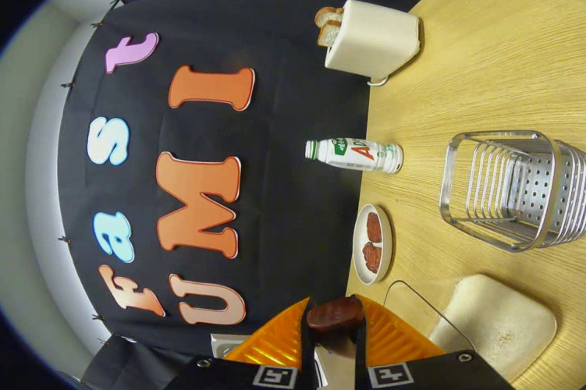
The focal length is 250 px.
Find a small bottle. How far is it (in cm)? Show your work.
Pixel: (356, 154)
Edges: (306, 148), (402, 160)
Size in pixels = √((402 - 306)² + (160 - 148)²) = 97 px
Actual size ≈ 19.6 cm
Depth = focal length · actual size / size in pixels = 250 · 19.6 / 97 = 50.5 cm
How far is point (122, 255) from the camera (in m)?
0.774
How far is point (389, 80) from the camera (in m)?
0.617
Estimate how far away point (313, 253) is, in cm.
86.6
